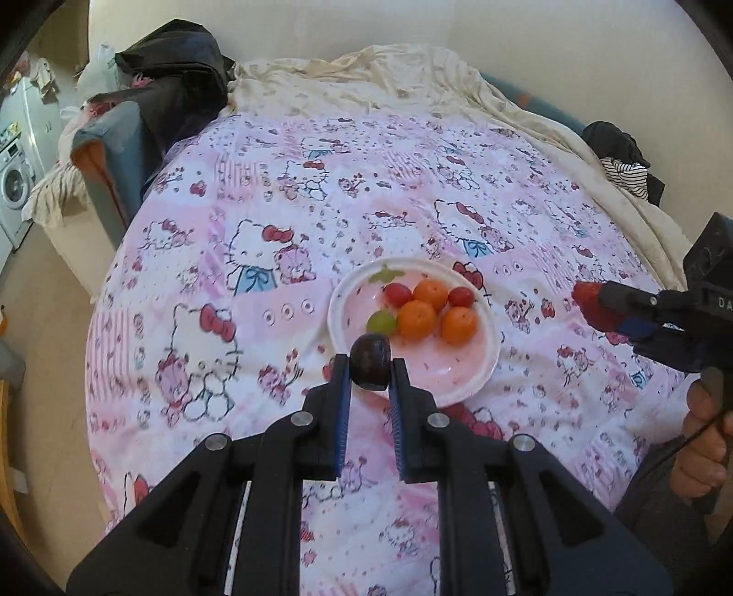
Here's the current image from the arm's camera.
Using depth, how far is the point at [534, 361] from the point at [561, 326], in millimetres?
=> 105 mm
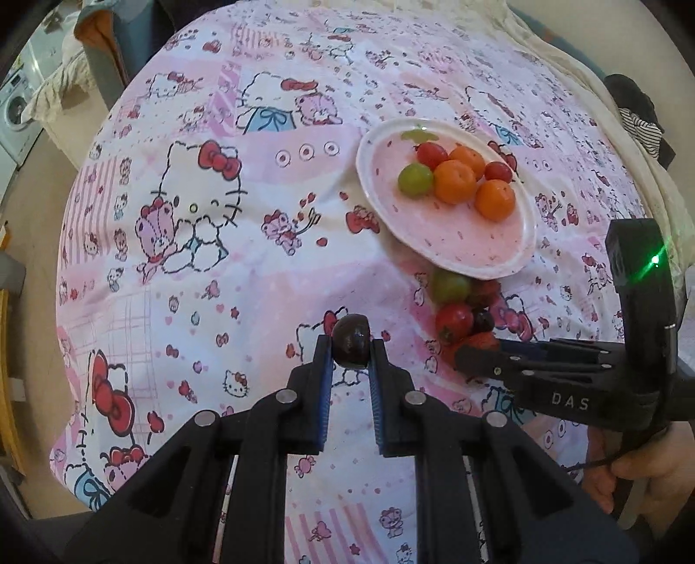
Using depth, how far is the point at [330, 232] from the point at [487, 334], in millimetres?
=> 144 mm
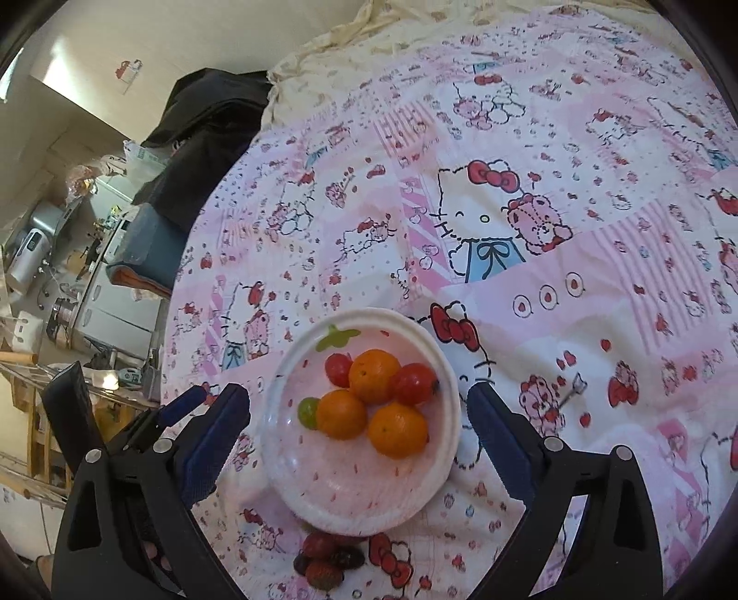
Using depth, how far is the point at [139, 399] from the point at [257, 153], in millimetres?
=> 1437 mm
